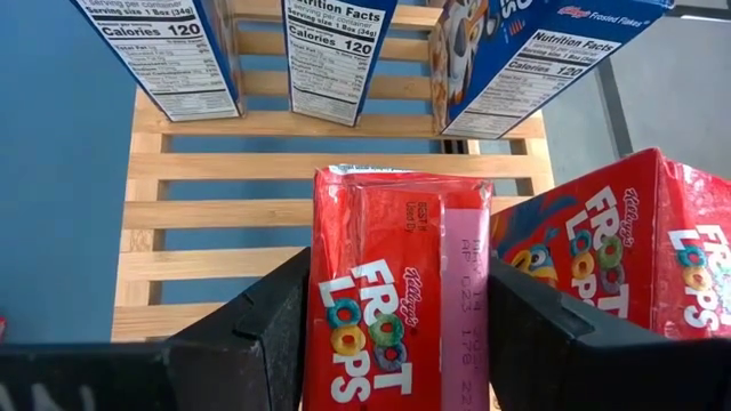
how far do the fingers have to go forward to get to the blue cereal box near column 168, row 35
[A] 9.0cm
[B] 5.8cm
B
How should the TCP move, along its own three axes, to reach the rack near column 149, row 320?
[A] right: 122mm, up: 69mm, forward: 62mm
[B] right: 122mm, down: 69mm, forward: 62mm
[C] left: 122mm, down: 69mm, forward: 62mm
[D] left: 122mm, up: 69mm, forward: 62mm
C
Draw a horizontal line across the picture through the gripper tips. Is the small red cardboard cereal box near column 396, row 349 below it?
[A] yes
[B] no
A
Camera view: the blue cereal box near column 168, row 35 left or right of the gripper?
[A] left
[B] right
A
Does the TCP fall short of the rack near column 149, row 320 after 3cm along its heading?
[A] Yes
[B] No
A
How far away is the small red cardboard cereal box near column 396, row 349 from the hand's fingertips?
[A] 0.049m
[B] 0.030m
B
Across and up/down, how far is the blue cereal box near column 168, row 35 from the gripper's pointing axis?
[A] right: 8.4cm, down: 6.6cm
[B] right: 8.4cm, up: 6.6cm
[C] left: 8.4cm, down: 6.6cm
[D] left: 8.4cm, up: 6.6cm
D
